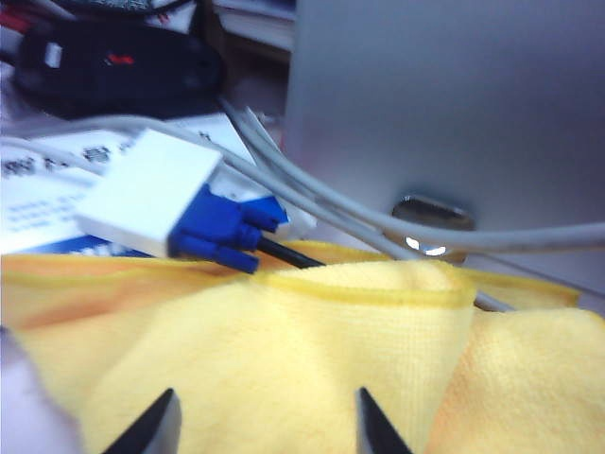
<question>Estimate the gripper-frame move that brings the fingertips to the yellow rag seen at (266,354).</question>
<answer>0.3in to the left / 1.5in down / 1.8in forward</answer>
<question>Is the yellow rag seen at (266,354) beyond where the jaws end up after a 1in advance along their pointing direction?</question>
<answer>Yep</answer>
